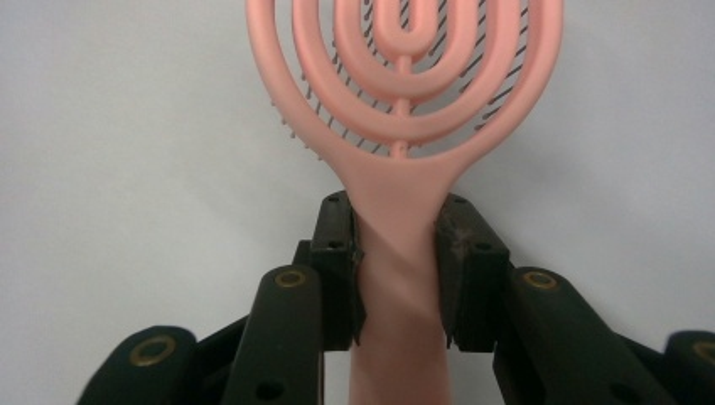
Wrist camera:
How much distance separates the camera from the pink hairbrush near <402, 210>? 8.7 cm
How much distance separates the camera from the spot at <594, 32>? 16.5 cm
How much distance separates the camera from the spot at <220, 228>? 14.9 cm
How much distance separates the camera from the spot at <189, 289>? 14.2 cm
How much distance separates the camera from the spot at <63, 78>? 17.3 cm
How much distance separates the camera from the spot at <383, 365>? 8.4 cm
